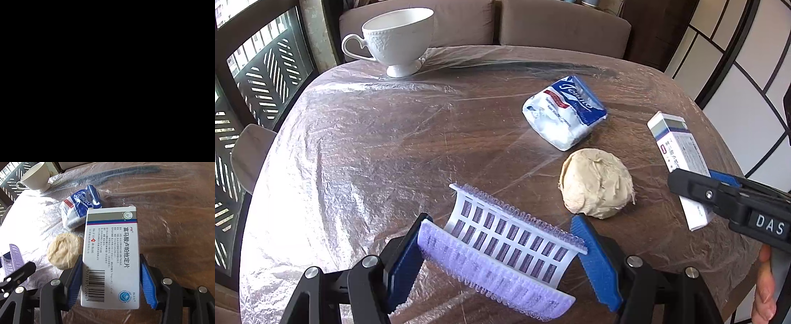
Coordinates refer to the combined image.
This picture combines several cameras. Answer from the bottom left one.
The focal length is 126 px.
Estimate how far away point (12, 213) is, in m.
0.323
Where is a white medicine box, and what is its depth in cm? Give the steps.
Location: (111, 258)
Endpoints: (82, 257), (139, 258)
Span in the image = sqrt((139 - 82)^2 + (258 - 257)^2) = 57 px
Physical span ≈ 4.9 cm
Distance from the camera = focal length * physical span / span in the image = 126 * 4.9 / 57 = 10.8 cm
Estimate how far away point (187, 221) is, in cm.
15.9
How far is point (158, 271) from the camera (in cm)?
8.8
